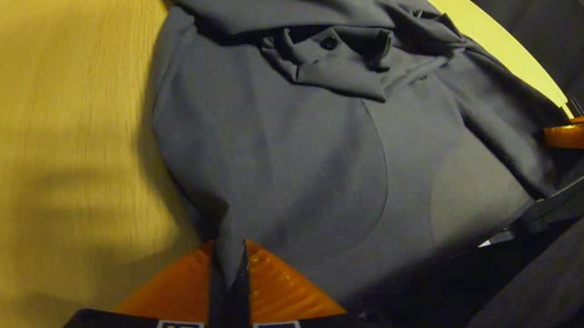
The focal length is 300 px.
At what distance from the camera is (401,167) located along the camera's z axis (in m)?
0.215

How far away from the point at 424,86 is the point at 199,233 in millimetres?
262

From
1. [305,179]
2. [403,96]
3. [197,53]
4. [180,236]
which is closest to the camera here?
[180,236]

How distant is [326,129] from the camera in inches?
8.41

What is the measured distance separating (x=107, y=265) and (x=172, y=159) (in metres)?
0.087

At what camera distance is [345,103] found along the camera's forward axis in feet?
0.760

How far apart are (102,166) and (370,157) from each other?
18.9cm

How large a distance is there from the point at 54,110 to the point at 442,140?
1.107ft

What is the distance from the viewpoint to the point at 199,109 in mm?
192

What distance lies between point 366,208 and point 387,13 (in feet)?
0.802

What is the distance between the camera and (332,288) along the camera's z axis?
0.158m

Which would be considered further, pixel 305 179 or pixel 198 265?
pixel 305 179

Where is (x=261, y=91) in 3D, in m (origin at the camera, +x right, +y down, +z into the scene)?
(-0.023, -0.064, 0.219)

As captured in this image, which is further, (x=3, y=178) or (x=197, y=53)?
(x=197, y=53)

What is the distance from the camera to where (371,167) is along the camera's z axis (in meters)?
0.207

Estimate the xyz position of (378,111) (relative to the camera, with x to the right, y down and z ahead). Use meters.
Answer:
(0.075, -0.047, 0.237)

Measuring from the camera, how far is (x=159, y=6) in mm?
263

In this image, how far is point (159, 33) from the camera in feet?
0.779

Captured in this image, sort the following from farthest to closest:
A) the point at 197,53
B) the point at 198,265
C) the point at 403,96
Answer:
the point at 403,96 > the point at 197,53 > the point at 198,265

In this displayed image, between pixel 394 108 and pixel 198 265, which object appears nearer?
pixel 198 265

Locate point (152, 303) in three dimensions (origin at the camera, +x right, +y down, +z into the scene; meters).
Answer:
(-0.045, 0.059, 0.084)

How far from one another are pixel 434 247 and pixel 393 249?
38 mm

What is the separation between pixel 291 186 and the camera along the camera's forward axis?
0.606 feet
